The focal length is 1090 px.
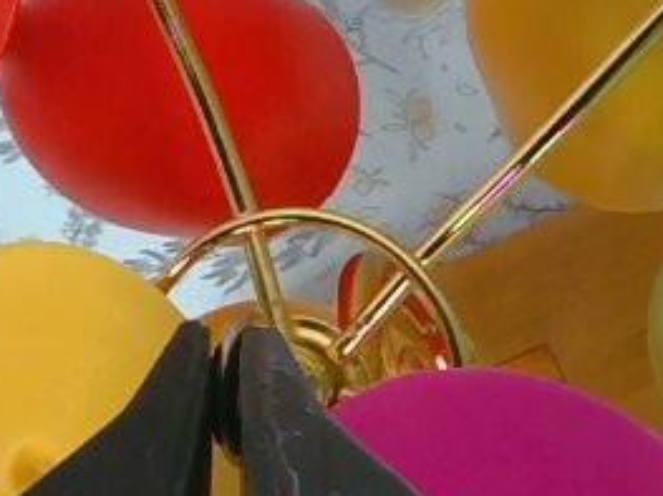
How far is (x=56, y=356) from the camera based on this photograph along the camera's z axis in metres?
0.168

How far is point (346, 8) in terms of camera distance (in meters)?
0.524

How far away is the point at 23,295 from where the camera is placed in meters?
0.170

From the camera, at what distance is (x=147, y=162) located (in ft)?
0.791

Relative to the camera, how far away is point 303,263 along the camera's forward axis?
50.5 centimetres

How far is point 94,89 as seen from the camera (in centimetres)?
23.1

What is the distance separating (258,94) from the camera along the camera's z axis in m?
0.246

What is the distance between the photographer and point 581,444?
160 millimetres

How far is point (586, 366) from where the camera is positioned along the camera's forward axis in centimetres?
45.4
